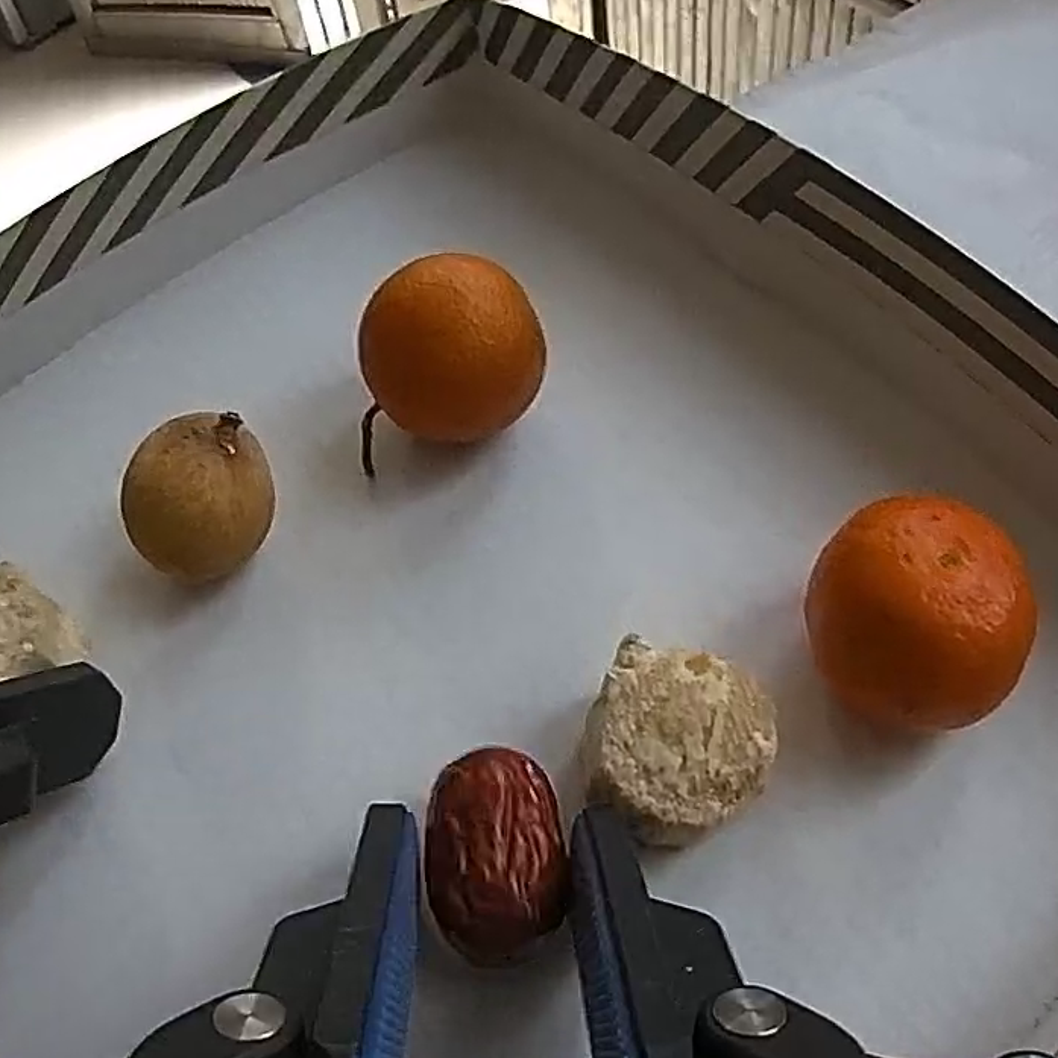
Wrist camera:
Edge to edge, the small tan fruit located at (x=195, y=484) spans 2.6 cm.
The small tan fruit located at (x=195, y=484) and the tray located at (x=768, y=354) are 10.3 cm apart.
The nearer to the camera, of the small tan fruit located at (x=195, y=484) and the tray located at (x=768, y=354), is the small tan fruit.
